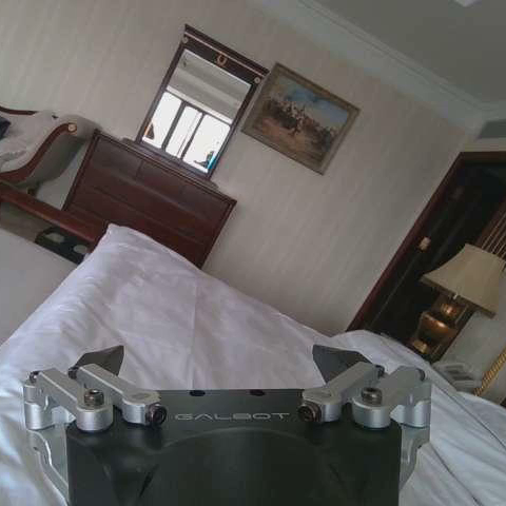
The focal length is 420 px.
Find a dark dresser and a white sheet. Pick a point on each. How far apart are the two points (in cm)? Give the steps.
Dark dresser: pixel (125, 185), depth ≈ 307.5 cm
White sheet: pixel (191, 332), depth ≈ 103.8 cm
Offset in the image plane ≈ 89.2 cm
Depth offset = 307.5 - 103.8 = 203.7 cm
Distance = sqrt(offset in the image plane^2 + depth offset^2) = sqrt(89.2^2 + 203.7^2) = 222.4 cm
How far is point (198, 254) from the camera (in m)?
3.22
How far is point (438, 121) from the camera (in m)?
3.48
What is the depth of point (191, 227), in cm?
316.8
